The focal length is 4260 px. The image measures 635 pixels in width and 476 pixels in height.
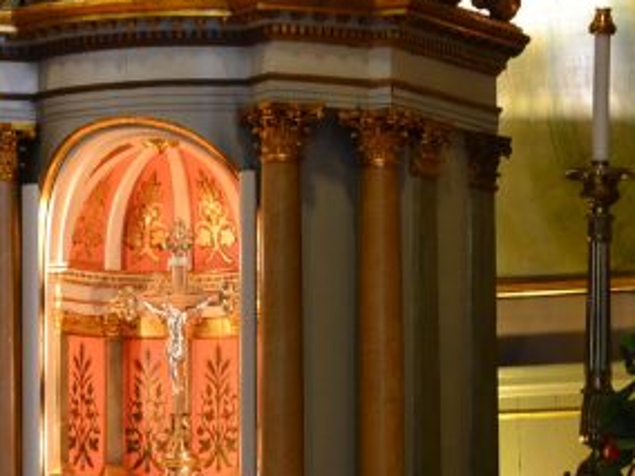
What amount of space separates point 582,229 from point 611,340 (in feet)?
5.77

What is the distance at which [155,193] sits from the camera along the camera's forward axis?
1741cm

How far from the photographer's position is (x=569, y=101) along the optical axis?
20.2 metres

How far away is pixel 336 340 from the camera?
1648 centimetres

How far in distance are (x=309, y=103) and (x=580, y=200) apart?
13.2 feet

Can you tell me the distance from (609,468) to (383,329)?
112 cm

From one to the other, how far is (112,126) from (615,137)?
4.10m

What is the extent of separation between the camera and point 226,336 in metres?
17.2

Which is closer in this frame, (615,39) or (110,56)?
(110,56)

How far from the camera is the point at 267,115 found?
53.5 ft

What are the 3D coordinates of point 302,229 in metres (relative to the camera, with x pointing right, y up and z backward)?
(-0.06, 0.03, -16.40)

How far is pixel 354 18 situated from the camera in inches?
648

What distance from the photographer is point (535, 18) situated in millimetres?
20288

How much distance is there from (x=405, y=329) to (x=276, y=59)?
1180 millimetres

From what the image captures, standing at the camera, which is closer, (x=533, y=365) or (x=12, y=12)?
(x=12, y=12)

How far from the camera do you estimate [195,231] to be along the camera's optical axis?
17400 mm

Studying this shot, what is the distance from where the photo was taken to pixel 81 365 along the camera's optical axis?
17147 millimetres

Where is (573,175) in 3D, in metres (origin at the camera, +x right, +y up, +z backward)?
(1.04, 0.25, -17.36)

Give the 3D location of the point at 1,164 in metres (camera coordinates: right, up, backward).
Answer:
(-1.24, 0.29, -16.63)

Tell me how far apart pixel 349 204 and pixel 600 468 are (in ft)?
4.84
